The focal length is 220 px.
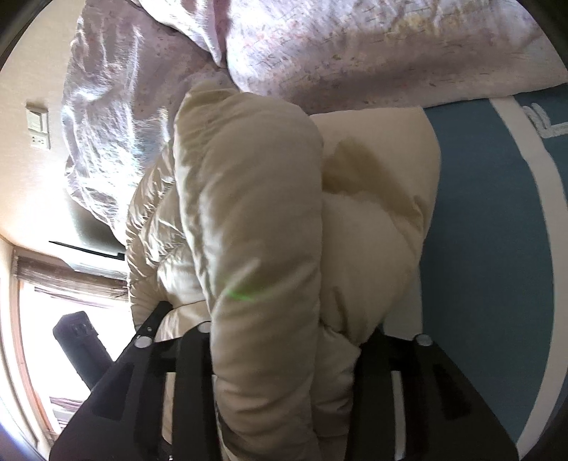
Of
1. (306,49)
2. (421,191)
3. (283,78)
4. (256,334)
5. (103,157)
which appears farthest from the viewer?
(103,157)

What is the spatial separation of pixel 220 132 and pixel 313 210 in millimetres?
39

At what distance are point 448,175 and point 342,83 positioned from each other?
0.329 ft

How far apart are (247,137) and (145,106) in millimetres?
236

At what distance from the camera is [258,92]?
6.56 inches

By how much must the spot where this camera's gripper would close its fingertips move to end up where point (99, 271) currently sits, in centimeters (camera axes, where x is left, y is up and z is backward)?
(164.8, -33.4, -131.1)

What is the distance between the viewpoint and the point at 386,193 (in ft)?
0.248

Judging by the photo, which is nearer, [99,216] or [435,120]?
[435,120]

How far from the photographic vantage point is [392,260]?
72 mm

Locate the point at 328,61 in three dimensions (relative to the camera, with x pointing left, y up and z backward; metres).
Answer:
(-0.033, 0.120, -0.118)

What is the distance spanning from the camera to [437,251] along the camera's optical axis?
0.107 metres

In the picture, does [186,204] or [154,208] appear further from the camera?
[154,208]

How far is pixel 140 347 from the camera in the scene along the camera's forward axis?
63 mm

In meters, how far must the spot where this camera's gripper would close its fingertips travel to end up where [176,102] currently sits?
0.239

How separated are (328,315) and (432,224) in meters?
0.096

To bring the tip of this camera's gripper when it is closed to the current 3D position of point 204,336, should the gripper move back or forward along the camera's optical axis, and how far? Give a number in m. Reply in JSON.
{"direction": "back", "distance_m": 0.055}

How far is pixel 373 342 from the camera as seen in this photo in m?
0.073

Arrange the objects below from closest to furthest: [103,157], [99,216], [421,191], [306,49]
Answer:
1. [421,191]
2. [306,49]
3. [103,157]
4. [99,216]

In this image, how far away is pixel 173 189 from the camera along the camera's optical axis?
10.8 cm

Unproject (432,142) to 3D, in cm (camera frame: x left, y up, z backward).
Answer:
(-6.9, 4.1, -7.7)

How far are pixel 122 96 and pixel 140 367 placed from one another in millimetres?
280

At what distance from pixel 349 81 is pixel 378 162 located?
0.102 m

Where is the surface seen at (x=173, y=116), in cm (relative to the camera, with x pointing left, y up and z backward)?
(13.2, 14.0, -21.5)

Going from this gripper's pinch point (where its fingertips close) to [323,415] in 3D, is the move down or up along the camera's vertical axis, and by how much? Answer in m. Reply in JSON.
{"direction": "down", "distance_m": 0.032}

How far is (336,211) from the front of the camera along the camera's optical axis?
7.5cm

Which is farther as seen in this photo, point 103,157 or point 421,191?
point 103,157

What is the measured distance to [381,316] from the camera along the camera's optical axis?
0.071 m
